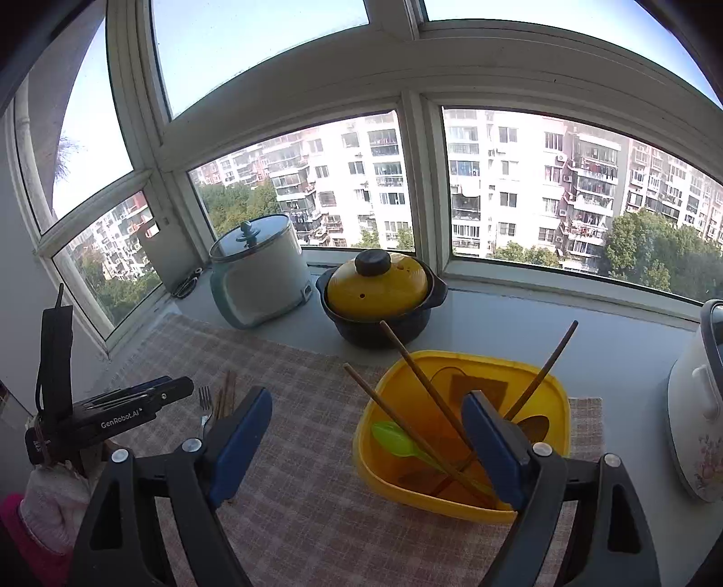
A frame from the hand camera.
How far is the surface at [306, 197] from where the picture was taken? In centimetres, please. around 54.9 cm
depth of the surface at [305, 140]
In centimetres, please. around 45.1 cm
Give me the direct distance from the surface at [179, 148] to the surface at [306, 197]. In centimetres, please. around 38.1 cm
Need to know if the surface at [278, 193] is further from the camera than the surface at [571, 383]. yes
